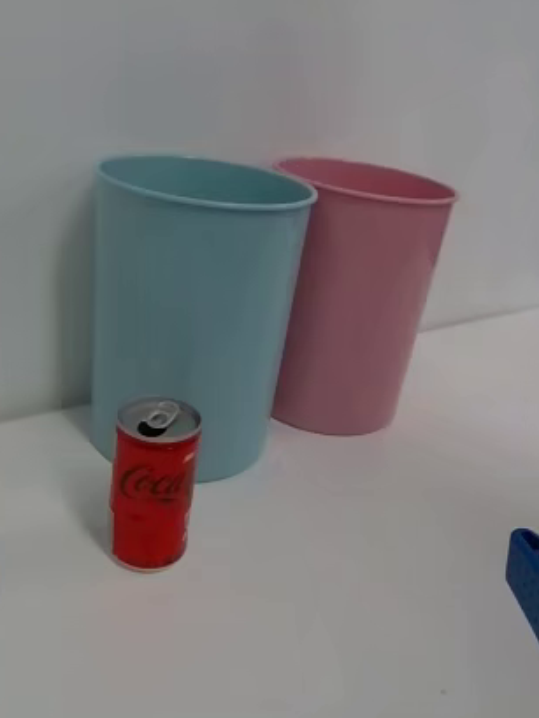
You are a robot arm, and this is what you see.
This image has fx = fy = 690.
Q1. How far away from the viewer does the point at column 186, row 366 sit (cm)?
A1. Looks like 49.1 cm.

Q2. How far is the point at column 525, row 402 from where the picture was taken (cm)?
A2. The depth is 74.9 cm.

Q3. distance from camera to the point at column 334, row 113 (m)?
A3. Roughly 0.665 m.

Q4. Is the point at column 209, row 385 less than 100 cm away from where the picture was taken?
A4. Yes

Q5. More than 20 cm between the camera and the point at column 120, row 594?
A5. Yes

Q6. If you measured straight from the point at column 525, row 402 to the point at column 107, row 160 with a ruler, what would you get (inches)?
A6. They're about 19.7 in apart.

